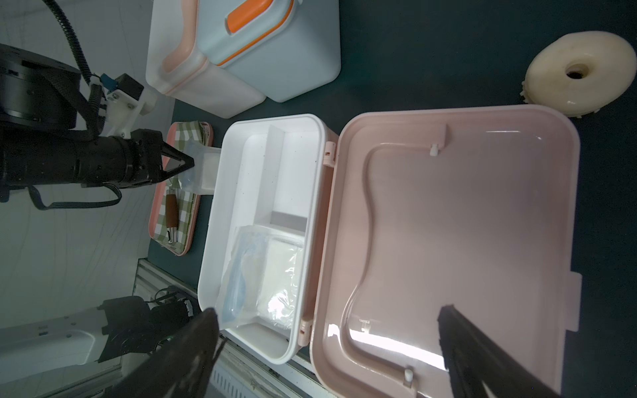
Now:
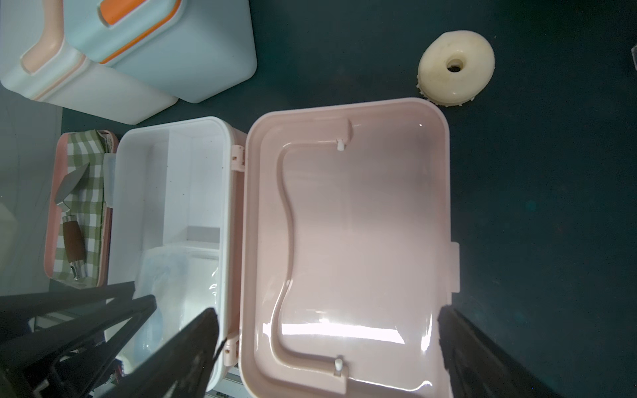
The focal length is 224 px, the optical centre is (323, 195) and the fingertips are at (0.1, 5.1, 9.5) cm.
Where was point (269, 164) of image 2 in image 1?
[356, 162]
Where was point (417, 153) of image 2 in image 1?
[532, 167]
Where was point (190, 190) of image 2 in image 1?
[278, 179]
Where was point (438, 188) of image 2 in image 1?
[557, 209]
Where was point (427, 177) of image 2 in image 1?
[542, 196]
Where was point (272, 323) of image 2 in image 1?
[343, 317]
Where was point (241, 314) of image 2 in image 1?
[317, 301]
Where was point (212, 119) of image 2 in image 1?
[309, 116]
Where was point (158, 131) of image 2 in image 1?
[258, 125]
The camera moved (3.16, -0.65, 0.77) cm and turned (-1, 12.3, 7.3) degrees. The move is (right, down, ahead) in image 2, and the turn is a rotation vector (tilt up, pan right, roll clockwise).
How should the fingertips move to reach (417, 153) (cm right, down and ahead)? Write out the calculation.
Same point in image 1: (532, 167)
Lens distortion: small
With the camera's turn undone = (532, 167) rotated by (1, -12.3, -7.3) degrees = (452, 148)
Shift in x = 452 - 417 = 35 px
Pixels from centre = 452 - 323 = 129 px
Depth = (focal length * move right - pixels from centre * move ahead) / shift = (224 * 3.16 - 129 * 0.77) / 35 = (707.84 - 99.33) / 35 = 608.51 / 35 = 17.4 cm
Right of the camera ≈ 7.4 cm
Down from the camera ≈ -3.0 cm
From the fingertips = (right, down, depth) - fingertips = (7.4, -3.0, 17.4) - (0.1, 5.1, 9.5) = (7.3, -8.1, 7.9) cm
Between the fingers? no
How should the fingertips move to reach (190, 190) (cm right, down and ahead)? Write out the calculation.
Same point in image 1: (278, 179)
Lens distortion: small
With the camera's turn undone = (278, 179) rotated by (1, -12.3, -7.3) degrees = (223, 183)
Shift in x = 223 - 190 = 33 px
Pixels from centre = 223 - 323 = -100 px
Depth = (focal length * move right - pixels from centre * move ahead) / shift = (224 * 3.16 - (-100) * 0.77) / 33 = (707.84 - (-77)) / 33 = 784.84 / 33 = 23.8 cm
Right of the camera = (x - centre x) * depth / focal length = (190 - 323) * 23.8 / 224 = -14.1 cm
Down from the camera = (y - centre y) * depth / focal length = (190 - 195) * 23.8 / 224 = -0.5 cm
From the fingertips = (right, down, depth) - fingertips = (-14.1, -0.5, 23.8) - (0.1, 5.1, 9.5) = (-14.2, -5.6, 14.3) cm
Between the fingers? no
